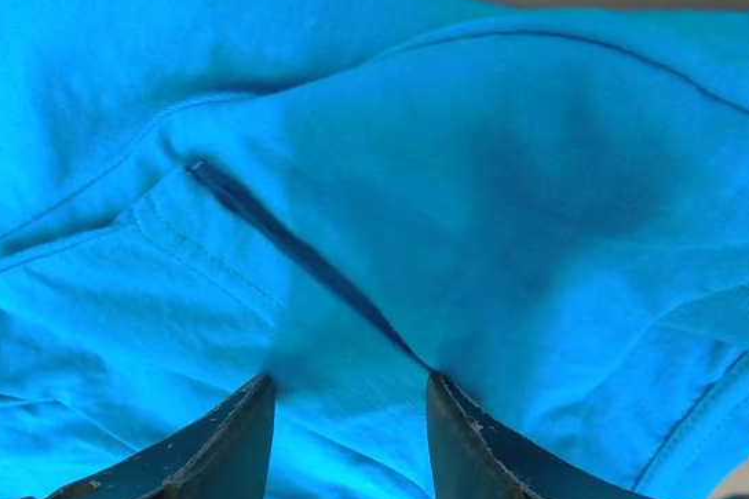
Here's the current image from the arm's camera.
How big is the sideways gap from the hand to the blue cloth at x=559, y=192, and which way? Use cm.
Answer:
Right 4.1 cm
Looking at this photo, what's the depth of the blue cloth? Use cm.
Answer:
~10.1 cm
